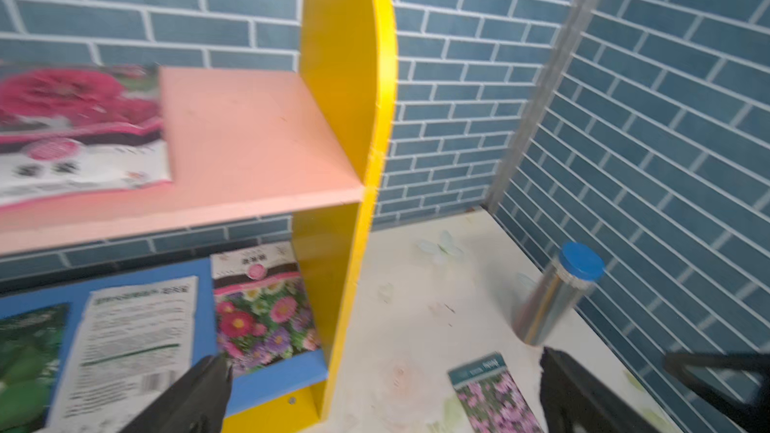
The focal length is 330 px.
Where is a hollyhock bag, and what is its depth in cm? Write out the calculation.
Pixel: (261, 302)
Edges: (243, 248), (274, 363)
Span in pixels = sqrt((274 - 243)^2 + (363 - 248)^2) = 119 px
Physical span ≈ 16.1 cm
Distance from the camera = focal length * physical span / span in pixels = 330 * 16.1 / 119 = 44.6 cm
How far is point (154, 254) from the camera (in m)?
0.612
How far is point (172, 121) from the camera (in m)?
0.247
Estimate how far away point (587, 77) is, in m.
0.688
